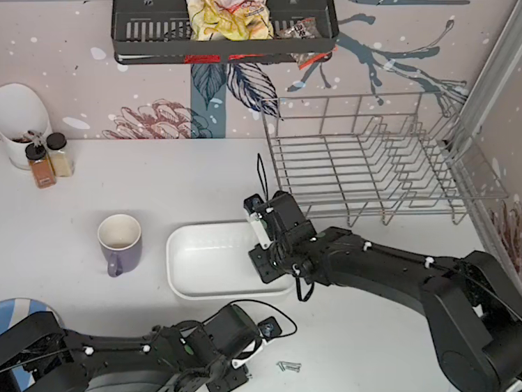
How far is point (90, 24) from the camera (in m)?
1.034
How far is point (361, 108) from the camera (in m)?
1.214
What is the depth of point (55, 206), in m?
1.147
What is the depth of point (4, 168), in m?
1.199
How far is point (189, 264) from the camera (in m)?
1.036
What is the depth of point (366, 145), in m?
1.202
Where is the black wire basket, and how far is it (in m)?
(150, 29), 0.951 m
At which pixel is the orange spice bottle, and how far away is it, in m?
(44, 174), 1.130 m
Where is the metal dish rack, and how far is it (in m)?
(389, 158), 1.129 m
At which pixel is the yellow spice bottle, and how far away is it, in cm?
(63, 164), 114.7 cm
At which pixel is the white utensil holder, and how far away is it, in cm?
(21, 115), 112.9 cm
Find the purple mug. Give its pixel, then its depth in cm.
(119, 235), 98.8 cm
